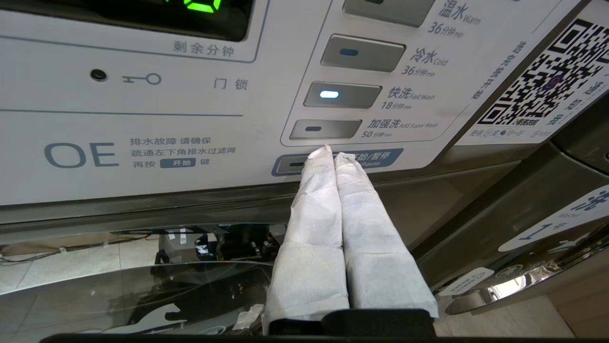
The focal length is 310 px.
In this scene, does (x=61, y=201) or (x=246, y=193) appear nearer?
(x=61, y=201)

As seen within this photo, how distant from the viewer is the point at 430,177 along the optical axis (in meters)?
0.192

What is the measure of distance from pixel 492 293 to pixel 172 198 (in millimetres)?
842

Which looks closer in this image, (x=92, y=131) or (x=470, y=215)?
(x=92, y=131)

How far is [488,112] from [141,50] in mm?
167

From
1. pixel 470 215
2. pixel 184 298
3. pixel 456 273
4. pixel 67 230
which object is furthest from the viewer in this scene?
pixel 456 273

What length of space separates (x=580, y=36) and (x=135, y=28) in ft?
0.586

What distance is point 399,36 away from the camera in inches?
3.55

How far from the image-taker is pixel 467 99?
0.132m

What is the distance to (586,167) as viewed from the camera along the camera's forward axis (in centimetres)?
28.9

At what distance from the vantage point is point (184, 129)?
0.091 m

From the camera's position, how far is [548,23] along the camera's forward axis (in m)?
0.111

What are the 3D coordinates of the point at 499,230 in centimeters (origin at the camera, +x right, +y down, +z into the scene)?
(23.2, 6.4, 37.0)

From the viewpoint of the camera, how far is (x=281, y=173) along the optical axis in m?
0.127

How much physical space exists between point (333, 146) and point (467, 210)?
1.004 feet

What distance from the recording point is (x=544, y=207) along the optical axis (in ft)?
1.087

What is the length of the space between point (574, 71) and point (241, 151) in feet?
0.578

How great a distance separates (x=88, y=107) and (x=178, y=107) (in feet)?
0.067

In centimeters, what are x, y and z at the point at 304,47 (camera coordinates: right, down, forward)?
(0.0, -3.4, 8.2)

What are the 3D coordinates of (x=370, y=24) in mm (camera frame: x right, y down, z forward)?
(18, -41, 83)

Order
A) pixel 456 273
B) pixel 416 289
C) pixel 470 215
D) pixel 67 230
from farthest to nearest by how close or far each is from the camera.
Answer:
pixel 456 273
pixel 470 215
pixel 67 230
pixel 416 289

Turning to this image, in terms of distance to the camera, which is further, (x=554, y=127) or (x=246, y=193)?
(x=554, y=127)

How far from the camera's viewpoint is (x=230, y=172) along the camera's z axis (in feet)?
0.377
